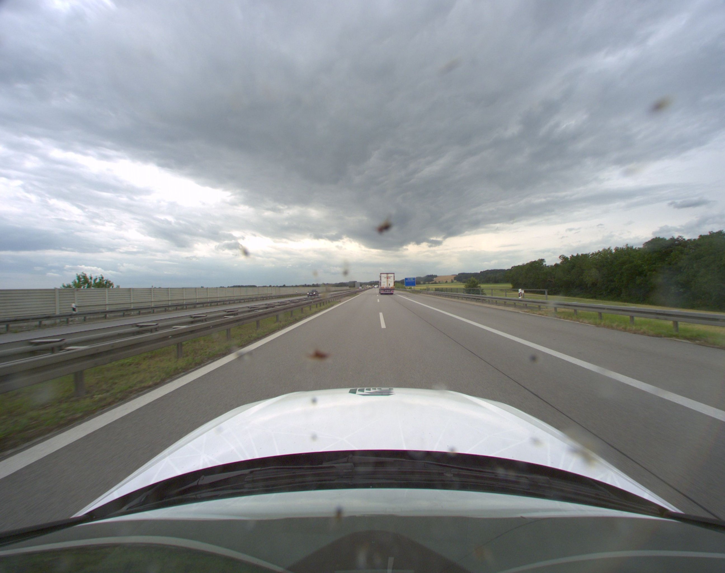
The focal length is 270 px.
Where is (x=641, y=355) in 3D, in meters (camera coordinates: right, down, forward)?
(5.90, 1.51, 5.84)

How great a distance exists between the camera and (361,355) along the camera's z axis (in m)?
6.05

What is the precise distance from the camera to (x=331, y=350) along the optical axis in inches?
262

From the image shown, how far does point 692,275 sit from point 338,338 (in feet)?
331

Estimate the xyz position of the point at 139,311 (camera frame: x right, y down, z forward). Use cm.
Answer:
(-1911, 223, 2277)

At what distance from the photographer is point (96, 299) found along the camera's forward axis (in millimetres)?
19379

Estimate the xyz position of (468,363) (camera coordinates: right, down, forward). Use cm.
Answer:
(198, 151, 530)

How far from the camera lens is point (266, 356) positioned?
6.05m

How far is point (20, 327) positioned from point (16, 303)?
130 cm

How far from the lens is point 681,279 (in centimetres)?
6929

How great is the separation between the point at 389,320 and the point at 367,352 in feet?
20.1

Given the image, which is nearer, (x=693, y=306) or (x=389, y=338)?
(x=389, y=338)

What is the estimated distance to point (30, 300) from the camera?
621 inches

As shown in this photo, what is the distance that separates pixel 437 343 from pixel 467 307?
45.6ft

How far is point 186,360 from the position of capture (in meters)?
5.67

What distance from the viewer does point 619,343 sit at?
704 cm

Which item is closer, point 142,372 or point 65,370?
point 65,370

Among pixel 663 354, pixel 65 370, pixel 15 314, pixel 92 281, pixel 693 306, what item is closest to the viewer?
pixel 65 370

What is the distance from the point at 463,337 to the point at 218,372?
6437mm

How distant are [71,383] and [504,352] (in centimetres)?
802

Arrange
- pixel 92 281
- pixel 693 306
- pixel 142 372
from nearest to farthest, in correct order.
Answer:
pixel 142 372
pixel 92 281
pixel 693 306

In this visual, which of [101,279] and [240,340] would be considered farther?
[101,279]

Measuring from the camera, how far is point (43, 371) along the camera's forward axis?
10.8 feet
